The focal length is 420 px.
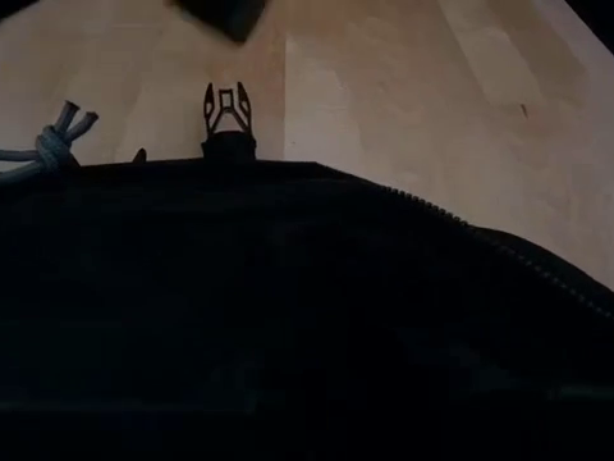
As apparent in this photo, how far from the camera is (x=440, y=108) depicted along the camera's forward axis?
26.5 centimetres

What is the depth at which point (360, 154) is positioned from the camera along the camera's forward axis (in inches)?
9.31

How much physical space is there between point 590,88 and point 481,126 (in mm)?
99

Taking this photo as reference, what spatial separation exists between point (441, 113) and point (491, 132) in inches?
1.25

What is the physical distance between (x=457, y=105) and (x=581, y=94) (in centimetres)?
9.0

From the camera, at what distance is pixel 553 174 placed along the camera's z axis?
0.781 feet

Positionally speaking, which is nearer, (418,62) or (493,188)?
(493,188)

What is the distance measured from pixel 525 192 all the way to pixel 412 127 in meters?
0.073

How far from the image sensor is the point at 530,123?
261 mm

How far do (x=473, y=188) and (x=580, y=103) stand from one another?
0.391ft

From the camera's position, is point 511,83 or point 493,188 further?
point 511,83

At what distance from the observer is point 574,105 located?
0.904 ft

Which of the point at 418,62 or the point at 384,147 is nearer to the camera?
the point at 384,147

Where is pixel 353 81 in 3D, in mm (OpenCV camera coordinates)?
(31, -100, 280)

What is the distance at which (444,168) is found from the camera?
0.770 ft

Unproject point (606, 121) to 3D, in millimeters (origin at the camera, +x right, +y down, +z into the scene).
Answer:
(190, -69, 270)

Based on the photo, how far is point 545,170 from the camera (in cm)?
23.9

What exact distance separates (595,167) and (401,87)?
0.406ft

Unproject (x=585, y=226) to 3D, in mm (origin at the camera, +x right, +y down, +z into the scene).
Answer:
(143, -2, 219)

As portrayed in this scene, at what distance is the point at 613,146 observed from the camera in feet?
0.840

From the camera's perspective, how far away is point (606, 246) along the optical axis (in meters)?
0.212
